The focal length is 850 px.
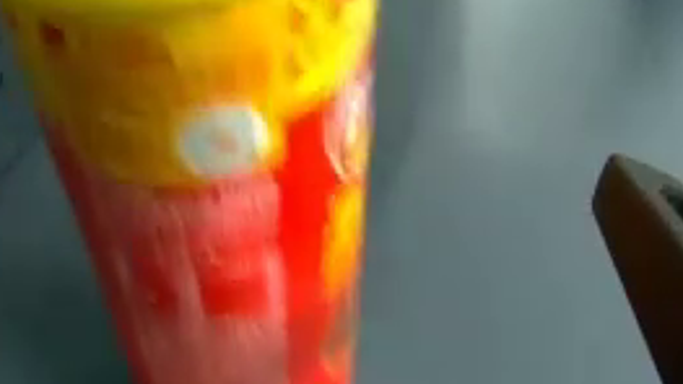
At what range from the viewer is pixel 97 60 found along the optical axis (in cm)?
12.9

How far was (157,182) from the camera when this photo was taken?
15.2 cm

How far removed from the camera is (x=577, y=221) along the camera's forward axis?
0.345m

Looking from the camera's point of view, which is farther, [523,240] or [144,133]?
[523,240]

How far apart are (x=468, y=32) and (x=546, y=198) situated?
108 mm

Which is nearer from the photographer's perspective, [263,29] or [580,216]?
[263,29]

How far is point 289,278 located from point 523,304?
0.158m

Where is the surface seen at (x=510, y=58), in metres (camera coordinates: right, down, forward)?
(0.076, -0.061, 0.411)

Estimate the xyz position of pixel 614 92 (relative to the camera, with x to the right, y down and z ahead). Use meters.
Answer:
(0.116, -0.043, 0.393)

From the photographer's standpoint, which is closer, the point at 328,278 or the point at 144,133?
the point at 144,133

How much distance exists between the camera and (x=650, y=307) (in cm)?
11.7

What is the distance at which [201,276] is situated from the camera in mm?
174

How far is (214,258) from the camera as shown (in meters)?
0.169

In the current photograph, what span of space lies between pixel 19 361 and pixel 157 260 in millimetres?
162

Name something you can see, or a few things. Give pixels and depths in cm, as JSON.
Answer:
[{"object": "can", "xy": [211, 151], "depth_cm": 14.6}]

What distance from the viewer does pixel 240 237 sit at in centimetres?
16.6

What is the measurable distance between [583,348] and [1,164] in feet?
0.830

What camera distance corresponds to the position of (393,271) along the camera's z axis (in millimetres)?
330
